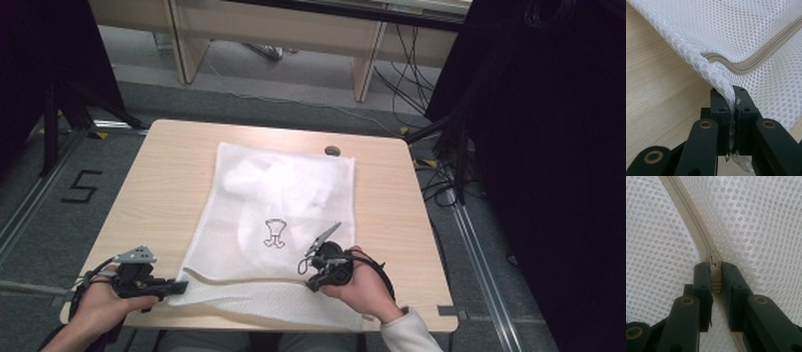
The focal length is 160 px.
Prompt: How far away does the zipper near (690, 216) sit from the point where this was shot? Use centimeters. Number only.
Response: 10.0

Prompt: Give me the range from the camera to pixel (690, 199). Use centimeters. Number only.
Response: 10.4

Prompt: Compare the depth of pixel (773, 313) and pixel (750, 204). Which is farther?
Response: pixel (750, 204)

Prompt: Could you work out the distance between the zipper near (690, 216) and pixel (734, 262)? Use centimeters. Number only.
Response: 4.3

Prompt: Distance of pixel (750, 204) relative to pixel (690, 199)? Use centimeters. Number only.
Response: 4.6

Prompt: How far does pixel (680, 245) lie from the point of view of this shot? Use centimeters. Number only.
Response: 9.8

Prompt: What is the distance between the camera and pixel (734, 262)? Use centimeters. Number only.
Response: 11.2

